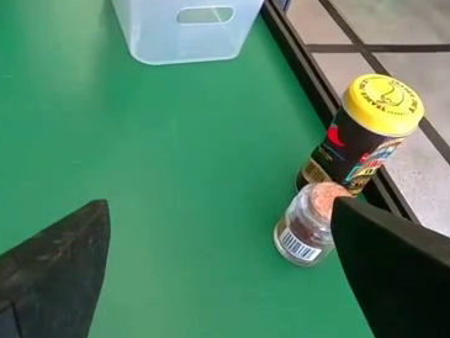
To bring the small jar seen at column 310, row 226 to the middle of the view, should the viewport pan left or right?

right

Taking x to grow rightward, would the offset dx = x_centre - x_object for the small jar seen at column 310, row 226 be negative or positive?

negative

